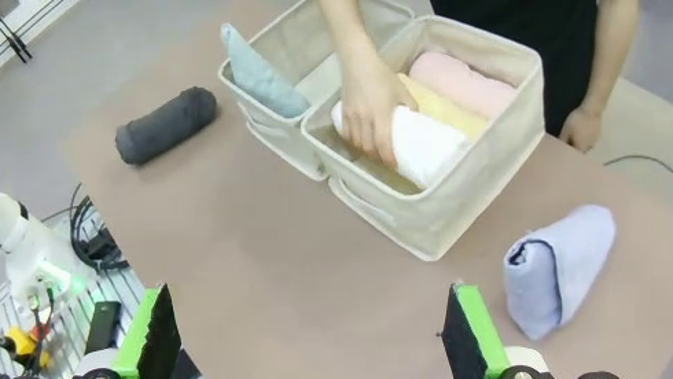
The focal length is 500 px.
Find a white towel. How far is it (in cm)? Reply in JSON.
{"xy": [429, 144], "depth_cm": 57.9}
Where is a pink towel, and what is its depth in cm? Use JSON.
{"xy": [444, 74], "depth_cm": 71.5}
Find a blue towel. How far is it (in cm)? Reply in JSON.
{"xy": [554, 267], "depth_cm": 43.6}
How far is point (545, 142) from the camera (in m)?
0.678
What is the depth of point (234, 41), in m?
0.747
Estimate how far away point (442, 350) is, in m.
0.563
